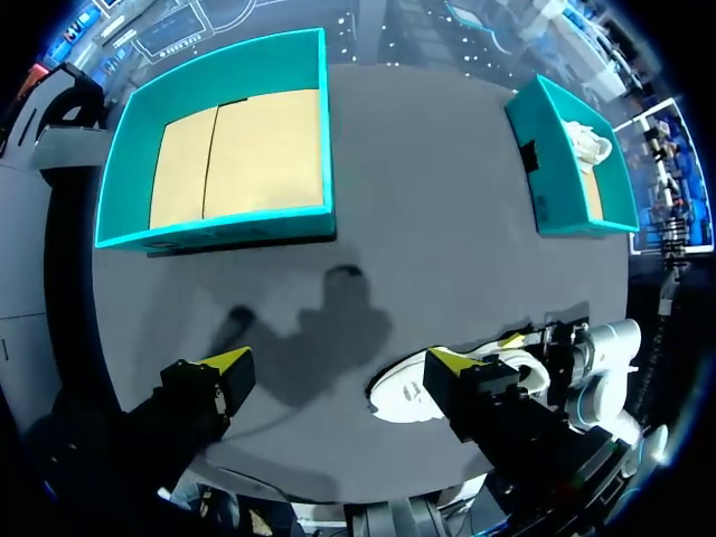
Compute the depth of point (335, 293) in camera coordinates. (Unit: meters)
0.349 meters
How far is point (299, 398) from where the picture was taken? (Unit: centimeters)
34.7 centimeters
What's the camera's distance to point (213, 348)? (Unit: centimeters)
34.1 centimeters
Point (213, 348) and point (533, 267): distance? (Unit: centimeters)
60.7 centimeters
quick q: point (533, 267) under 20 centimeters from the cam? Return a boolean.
False
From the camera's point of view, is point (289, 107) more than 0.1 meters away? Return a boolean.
True
